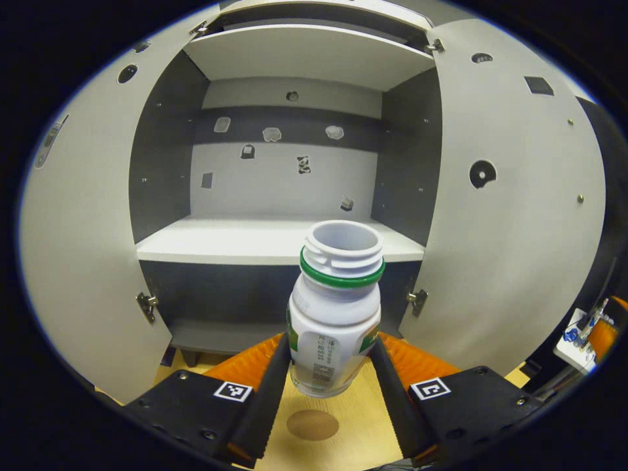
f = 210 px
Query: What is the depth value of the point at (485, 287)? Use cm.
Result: 18.8 cm
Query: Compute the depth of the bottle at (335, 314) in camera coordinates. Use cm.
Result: 8.0 cm
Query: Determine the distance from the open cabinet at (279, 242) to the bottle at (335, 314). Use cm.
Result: 25.1 cm
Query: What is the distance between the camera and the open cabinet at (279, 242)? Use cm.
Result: 32.2 cm
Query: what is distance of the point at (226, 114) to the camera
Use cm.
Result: 43.4 cm
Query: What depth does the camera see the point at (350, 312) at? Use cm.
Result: 8.0 cm
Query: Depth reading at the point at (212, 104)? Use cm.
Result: 41.4 cm
